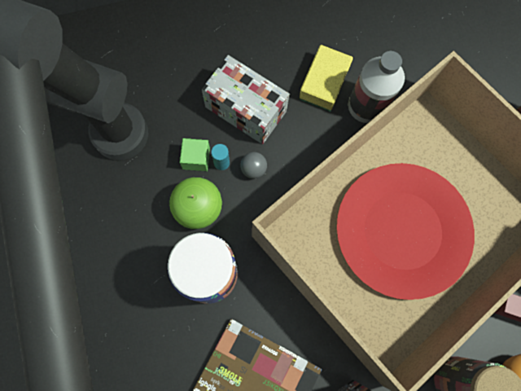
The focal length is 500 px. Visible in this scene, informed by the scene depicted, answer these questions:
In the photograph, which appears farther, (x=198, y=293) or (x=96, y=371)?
(x=96, y=371)

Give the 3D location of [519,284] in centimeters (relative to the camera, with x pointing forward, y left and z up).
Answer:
(66.4, -34.7, -11.9)

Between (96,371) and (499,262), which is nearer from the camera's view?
(96,371)

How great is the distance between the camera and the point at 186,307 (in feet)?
2.51

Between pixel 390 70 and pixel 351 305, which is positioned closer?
pixel 390 70

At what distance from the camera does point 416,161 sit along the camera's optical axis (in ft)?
2.71

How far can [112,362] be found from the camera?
743 millimetres

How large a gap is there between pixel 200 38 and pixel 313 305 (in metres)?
0.50

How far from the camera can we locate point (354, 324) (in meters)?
0.76

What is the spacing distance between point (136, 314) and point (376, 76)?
50.8 cm

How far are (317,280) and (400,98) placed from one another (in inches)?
11.89

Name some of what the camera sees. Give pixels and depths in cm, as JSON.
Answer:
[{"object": "sponge", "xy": [325, 78], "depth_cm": 82.1}, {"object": "box", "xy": [245, 99], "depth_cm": 77.3}]

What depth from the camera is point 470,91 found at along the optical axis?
76.9cm

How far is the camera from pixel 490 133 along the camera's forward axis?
0.80 m

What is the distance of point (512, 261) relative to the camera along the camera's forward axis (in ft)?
2.49

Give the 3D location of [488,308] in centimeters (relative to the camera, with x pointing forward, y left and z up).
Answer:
(66.4, -30.5, -15.1)

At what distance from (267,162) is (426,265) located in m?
0.30

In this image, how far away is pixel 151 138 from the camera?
830 millimetres
